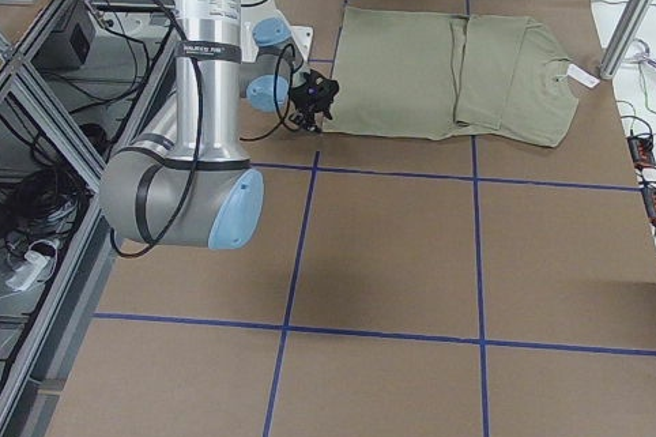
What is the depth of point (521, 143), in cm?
129.9
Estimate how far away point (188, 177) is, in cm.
66.9
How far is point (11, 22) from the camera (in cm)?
161.6
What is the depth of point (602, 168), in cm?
125.8
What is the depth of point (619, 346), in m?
1.000
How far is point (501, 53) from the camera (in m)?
1.503
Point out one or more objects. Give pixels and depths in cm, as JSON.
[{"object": "aluminium frame rack", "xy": [52, 115], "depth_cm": 173.4}]
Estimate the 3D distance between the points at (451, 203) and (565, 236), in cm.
26.9
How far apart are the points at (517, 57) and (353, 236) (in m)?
0.767
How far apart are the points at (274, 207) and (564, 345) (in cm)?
69.8
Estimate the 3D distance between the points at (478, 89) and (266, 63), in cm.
64.2
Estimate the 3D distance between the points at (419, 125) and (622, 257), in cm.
58.1
